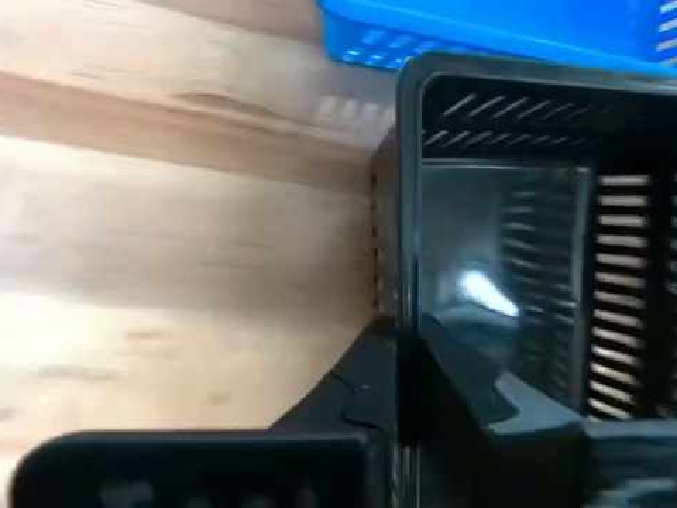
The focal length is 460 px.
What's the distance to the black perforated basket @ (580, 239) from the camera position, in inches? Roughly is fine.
The distance from the camera to the black perforated basket @ (580, 239) is 6 inches.

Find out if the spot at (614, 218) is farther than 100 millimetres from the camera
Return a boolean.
True

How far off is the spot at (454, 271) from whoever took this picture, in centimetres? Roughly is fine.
The spot at (454, 271) is at a depth of 16 centimetres.

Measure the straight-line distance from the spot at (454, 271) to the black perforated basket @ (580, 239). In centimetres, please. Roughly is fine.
From the spot at (454, 271) to the black perforated basket @ (580, 239) it is 5 centimetres.

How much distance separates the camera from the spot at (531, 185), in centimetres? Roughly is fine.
In this image, the depth of the spot at (531, 185) is roughly 16 centimetres.

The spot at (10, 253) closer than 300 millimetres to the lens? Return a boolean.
True

